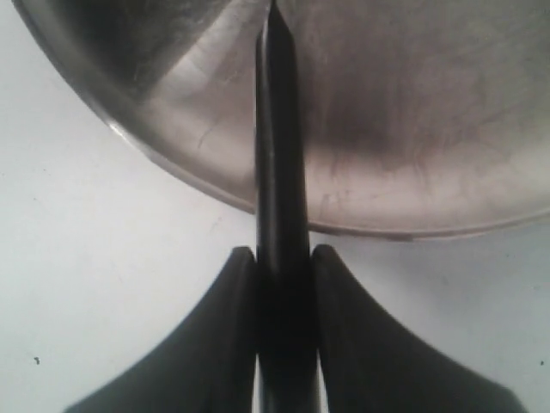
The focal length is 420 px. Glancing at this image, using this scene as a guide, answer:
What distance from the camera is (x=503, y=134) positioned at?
0.103m

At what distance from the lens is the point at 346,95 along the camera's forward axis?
4.38 inches

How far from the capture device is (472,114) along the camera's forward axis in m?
0.105

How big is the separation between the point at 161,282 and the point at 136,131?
0.075m

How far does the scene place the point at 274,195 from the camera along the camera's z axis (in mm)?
105

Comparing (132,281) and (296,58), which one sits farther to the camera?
(132,281)

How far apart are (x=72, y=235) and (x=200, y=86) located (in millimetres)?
94

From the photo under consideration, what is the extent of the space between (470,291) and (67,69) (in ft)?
0.496

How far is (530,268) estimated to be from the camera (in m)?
0.150

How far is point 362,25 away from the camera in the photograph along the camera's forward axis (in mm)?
107

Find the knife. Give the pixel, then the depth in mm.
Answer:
(281,155), 107 mm

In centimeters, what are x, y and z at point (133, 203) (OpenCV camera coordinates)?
(-5.4, 0.5, 16.5)

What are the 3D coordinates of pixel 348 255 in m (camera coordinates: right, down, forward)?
(0.028, 0.024, 0.159)

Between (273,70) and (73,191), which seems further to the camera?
(73,191)

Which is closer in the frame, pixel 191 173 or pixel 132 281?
pixel 191 173

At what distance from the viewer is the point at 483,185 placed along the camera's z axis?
103 millimetres

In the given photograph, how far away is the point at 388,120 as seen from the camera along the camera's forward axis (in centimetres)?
11.0

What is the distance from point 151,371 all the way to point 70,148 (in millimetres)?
116
